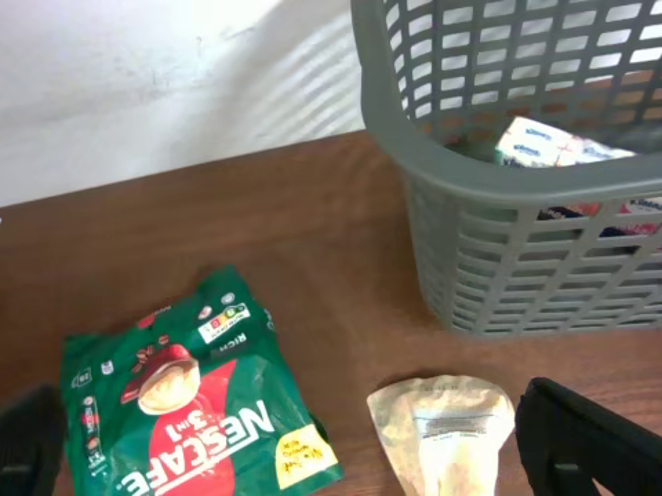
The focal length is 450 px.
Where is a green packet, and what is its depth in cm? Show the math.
Position in the image: (192, 407)
Edge pixels: (72, 469), (289, 371)
Span in pixels = √((289 − 72)² + (469 − 371)²) = 238 px
Physical span ≈ 19.0 cm
Distance = focal length × physical span / span in pixels = 450 × 19.0 / 238 = 35.9 cm
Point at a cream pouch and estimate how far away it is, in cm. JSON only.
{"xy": [447, 427], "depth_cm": 34.4}
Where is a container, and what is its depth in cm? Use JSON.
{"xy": [550, 262], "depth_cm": 26.1}
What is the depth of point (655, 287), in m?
0.289
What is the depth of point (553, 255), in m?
0.303
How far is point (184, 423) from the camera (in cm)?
36.2
